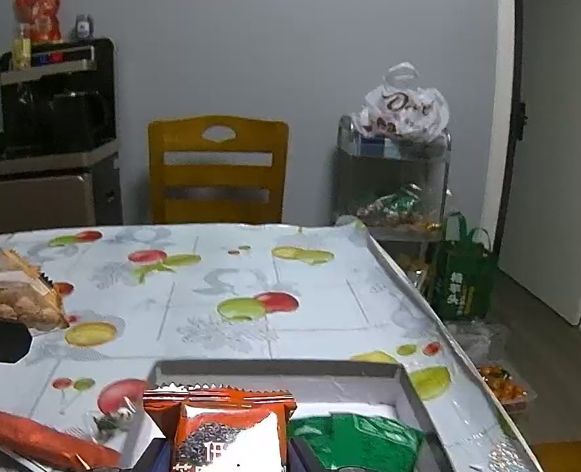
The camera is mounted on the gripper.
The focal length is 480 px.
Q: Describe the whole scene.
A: A room with grey walls has a table covered in a fruit-print cloth, with packets and a shallow tray on it. A wooden chair stands behind the table, and a dark cabinet with appliances is on the left. On the right are a shelf rack topped with a white plastic bag, a green bag and a door.
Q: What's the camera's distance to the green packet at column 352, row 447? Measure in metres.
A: 0.22 m.
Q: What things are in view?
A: Table, chair, tray, packets, shelf rack, bags, door
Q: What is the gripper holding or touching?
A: The gripper appears to be holding an orange packet with a dark and white design.
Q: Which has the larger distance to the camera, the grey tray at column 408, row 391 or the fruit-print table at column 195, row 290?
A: The fruit-print table.
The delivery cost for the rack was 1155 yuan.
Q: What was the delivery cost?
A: The delivery cost was 1155 yuan.
